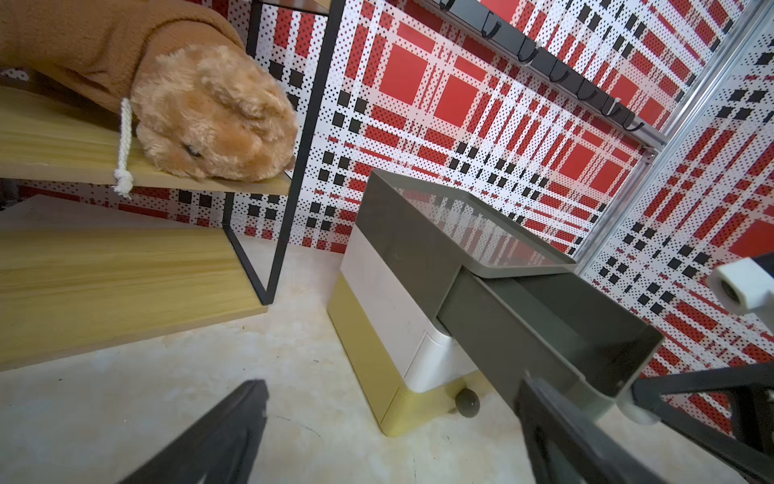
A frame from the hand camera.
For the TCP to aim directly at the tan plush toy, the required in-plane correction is 6.5 in to the left and 4.4 in up.
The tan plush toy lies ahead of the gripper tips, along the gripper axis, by 6.6 in.
